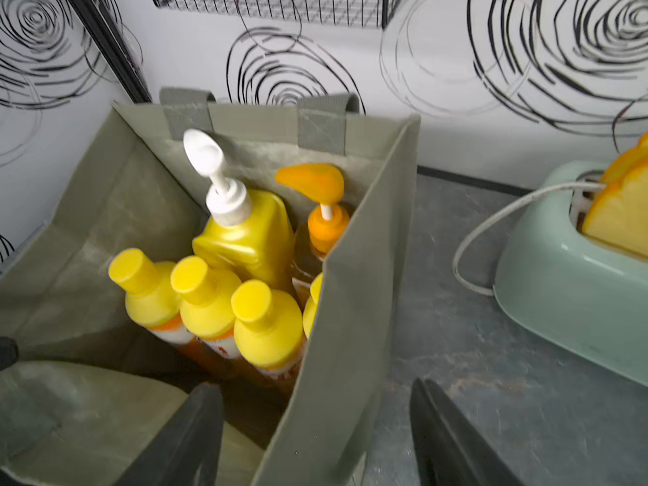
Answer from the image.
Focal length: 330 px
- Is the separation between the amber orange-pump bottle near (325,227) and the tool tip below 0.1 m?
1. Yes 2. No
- 2.
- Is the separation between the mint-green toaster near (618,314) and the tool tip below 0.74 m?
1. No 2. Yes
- 2.
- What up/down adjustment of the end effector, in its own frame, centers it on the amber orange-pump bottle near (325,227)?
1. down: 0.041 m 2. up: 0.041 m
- 1.
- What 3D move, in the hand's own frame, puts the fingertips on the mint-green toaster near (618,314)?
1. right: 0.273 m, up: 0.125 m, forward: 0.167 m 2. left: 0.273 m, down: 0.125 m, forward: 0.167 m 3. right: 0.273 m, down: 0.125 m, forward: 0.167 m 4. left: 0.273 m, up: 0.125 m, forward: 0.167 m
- 3.
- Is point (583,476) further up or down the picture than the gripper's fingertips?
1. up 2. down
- 2.
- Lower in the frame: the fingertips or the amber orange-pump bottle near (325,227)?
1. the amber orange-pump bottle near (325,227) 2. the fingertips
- 2.
